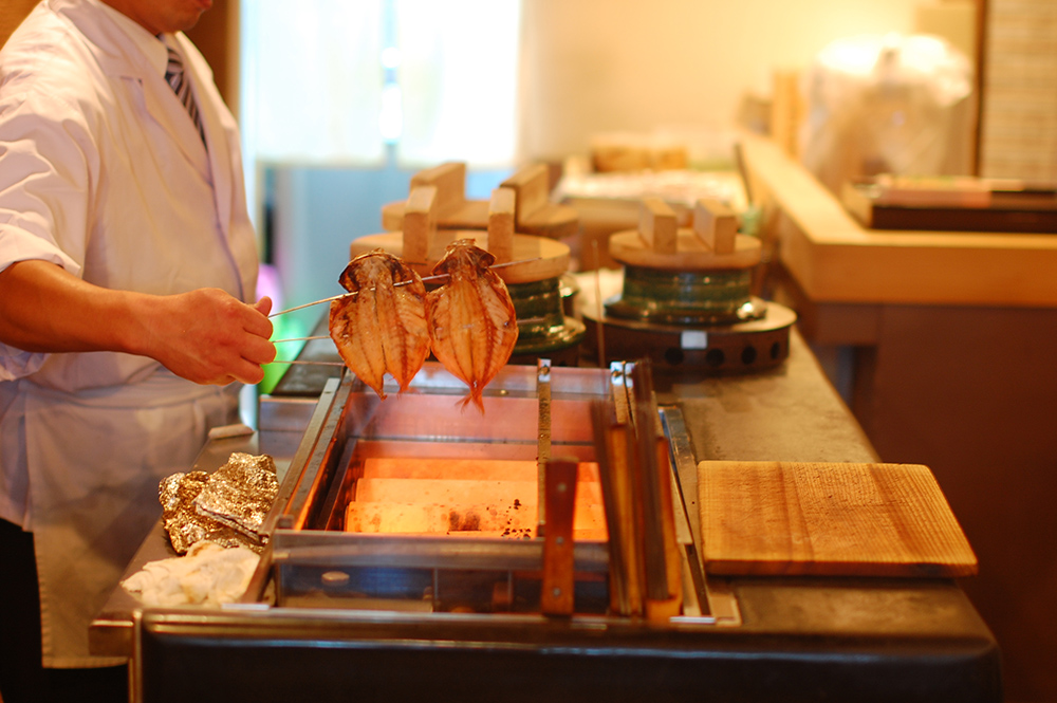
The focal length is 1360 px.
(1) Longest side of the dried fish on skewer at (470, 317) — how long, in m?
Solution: about 0.207 m
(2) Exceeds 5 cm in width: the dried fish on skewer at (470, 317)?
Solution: yes
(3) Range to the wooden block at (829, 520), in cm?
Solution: about 150.1 cm
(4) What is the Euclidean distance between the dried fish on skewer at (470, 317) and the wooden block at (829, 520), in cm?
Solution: about 47.8 cm
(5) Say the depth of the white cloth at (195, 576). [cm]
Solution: about 141.2 cm
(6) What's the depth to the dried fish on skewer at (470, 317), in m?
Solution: about 1.623 m
